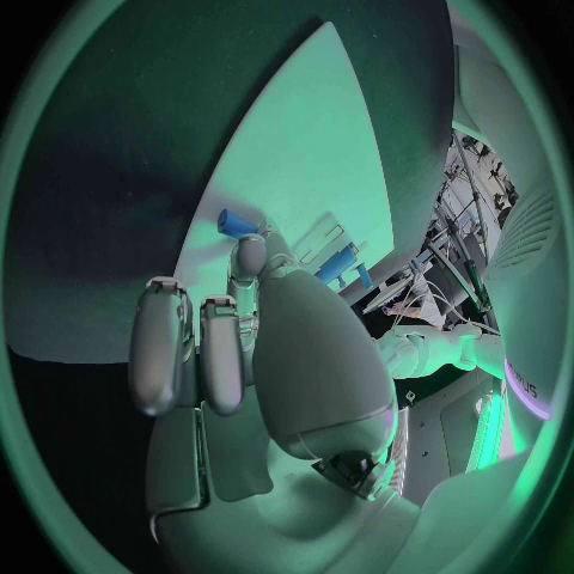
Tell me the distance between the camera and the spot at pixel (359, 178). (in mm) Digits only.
131
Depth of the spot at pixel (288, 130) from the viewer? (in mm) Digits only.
81
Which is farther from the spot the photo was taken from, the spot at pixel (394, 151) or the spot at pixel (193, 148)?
spot at pixel (394, 151)
